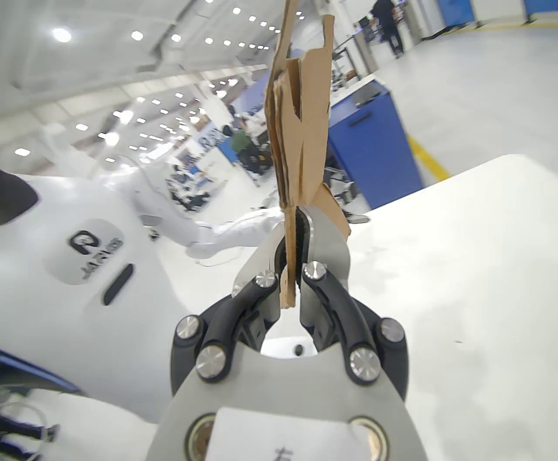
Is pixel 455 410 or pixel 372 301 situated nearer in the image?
pixel 455 410

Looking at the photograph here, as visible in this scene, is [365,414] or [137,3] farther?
[137,3]

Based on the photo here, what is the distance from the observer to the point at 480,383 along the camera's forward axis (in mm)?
326

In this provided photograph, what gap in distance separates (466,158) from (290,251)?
2.194 metres

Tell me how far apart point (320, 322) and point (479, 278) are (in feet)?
1.781

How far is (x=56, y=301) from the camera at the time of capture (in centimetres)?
22.9

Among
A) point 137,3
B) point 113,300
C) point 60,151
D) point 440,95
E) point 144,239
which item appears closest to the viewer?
point 113,300

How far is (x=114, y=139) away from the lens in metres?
4.778

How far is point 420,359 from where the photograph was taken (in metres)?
0.400

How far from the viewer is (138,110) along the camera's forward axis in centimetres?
499.6

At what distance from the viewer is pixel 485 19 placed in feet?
10.297

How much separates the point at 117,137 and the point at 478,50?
717.3 centimetres

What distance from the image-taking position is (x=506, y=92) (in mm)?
1871

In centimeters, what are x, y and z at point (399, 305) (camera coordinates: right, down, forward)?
(27.3, 19.1, 49.2)

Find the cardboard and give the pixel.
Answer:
[298,130]

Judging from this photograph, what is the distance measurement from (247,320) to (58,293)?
304 mm

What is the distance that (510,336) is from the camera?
0.345 m

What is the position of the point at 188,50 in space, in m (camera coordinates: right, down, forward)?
(-2.427, -4.421, 5.057)
